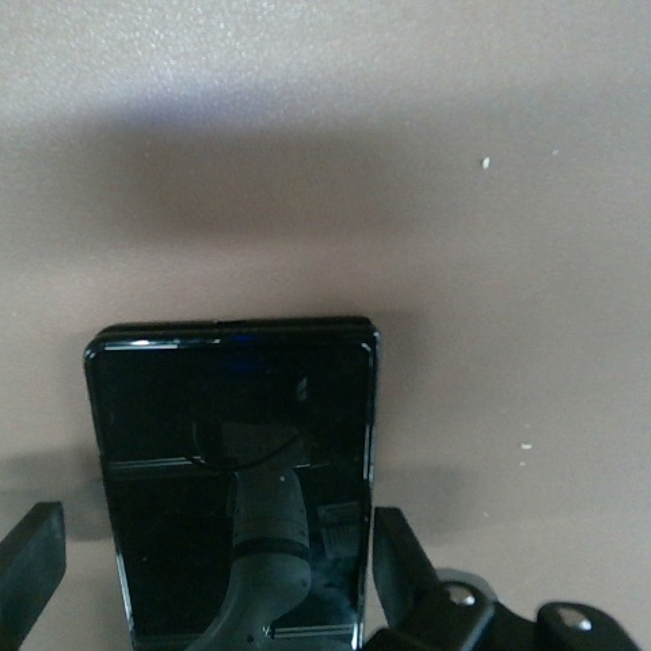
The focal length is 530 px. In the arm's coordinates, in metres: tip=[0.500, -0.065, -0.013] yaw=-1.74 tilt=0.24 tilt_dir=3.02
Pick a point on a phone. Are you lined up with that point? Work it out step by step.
Phone: at (235, 423)
Where the gripper would land: (223, 518)
Error right in the image ≈ 0.006 m
Error up in the image ≈ 0.045 m
Image right, in the arm's axes = (cos(yaw), sin(yaw)) = (cos(-1.74), sin(-1.74)) = (-0.168, -0.986)
Image up, in the arm's axes = (-sin(yaw), cos(yaw)) = (0.986, -0.168)
Move = error right × image right + error up × image up = 0.006 × (-0.168, -0.986) + 0.045 × (0.986, -0.168) = (0.043, -0.013) m
New position = tip + move = (0.500, -0.065) + (0.043, -0.013) = (0.543, -0.078) m
Length of the move = √(0.043² + (-0.013)²) = 0.045 m
Lined up (within 0.02 m)? 0.045 ≥ 0.02, so no
